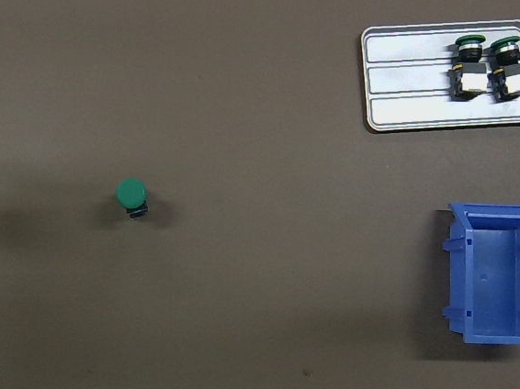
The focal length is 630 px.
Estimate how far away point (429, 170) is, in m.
0.86
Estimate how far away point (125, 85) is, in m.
0.87
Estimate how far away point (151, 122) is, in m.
0.87
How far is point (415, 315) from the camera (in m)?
0.84
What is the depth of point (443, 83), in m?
0.87
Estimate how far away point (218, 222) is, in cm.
85.1
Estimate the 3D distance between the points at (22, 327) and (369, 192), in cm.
50.3
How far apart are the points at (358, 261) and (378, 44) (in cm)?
30.4
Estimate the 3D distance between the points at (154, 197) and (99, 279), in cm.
13.3
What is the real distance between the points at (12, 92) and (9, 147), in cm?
8.0
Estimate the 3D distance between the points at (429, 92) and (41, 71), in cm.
53.9
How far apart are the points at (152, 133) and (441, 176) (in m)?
0.40
